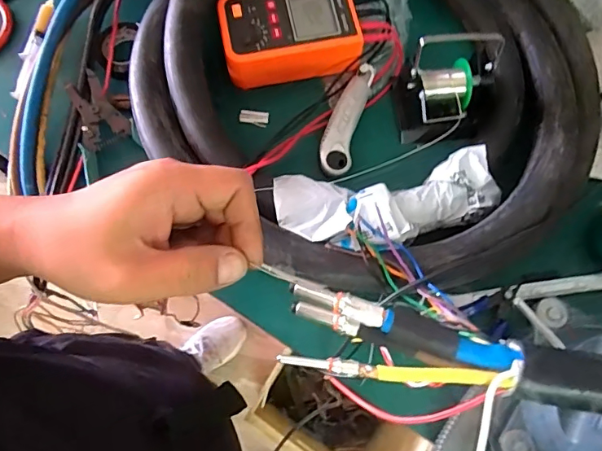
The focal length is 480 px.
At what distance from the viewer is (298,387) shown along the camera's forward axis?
1.195 m

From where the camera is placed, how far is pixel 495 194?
0.510 meters

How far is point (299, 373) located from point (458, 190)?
81.3 cm

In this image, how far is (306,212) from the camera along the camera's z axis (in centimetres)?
47.3

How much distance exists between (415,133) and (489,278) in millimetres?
182

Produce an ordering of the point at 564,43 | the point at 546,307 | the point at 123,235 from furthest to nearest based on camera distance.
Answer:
the point at 564,43 → the point at 546,307 → the point at 123,235

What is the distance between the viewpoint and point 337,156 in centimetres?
54.8

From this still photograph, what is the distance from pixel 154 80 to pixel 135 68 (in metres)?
0.023

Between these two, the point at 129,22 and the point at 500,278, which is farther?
the point at 129,22

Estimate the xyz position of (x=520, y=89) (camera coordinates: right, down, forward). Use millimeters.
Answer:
(251, -157, 556)

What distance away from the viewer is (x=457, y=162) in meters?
0.515

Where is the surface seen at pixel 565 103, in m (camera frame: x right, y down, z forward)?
(0.286, -0.133, 0.530)

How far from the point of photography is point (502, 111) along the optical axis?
0.555 m

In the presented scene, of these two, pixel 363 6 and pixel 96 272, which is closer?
pixel 96 272

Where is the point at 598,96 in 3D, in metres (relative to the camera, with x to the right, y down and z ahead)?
(0.340, -0.149, 0.561)

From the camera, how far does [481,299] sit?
51.4 cm

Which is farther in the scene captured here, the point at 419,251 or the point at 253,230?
the point at 419,251

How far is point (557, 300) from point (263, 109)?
1.260ft

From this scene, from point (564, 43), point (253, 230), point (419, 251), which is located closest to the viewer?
point (253, 230)

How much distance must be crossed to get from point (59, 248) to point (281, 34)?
1.328 feet

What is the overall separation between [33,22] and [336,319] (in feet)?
1.764

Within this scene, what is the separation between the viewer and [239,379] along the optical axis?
131.0 centimetres

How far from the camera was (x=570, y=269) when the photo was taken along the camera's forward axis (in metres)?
0.539
